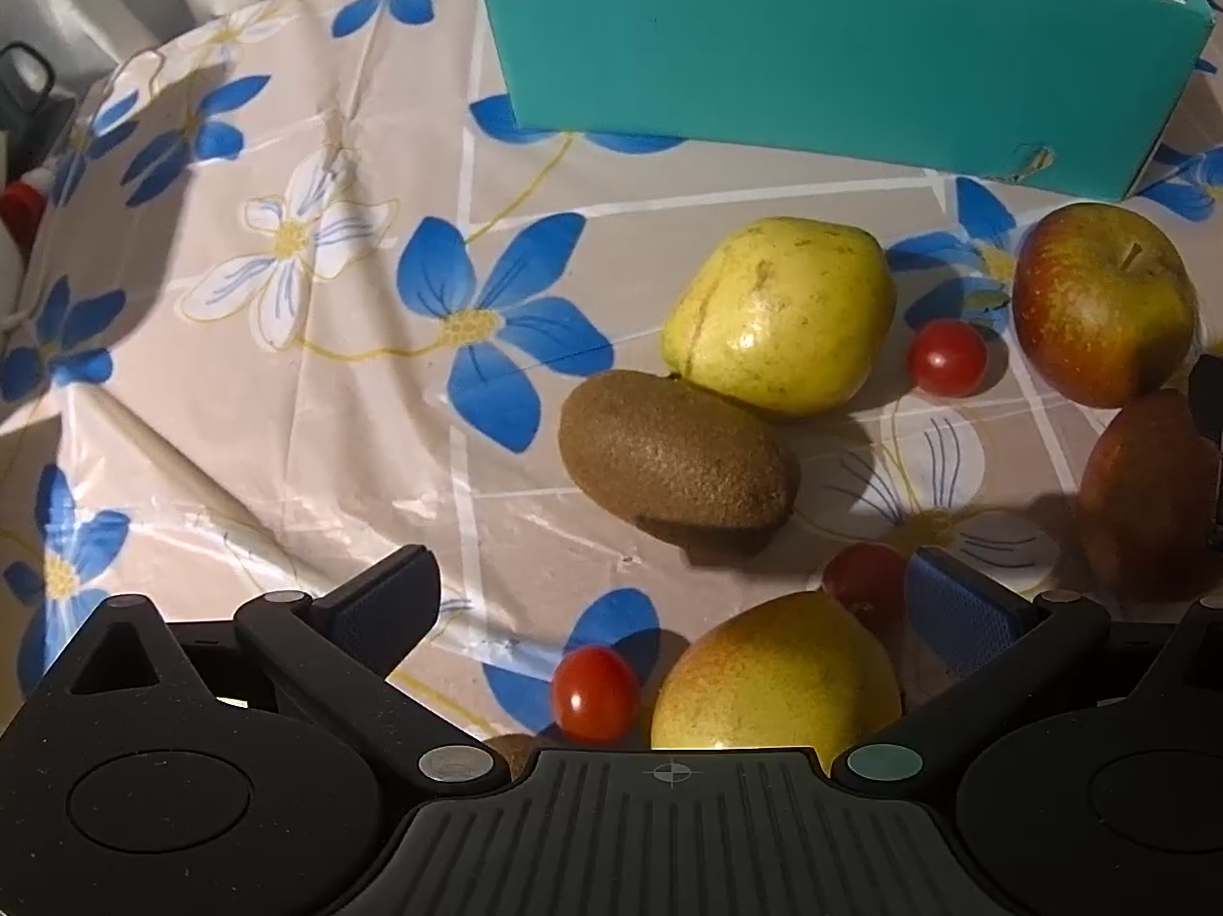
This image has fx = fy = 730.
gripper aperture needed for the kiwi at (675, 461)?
about 43 millimeters
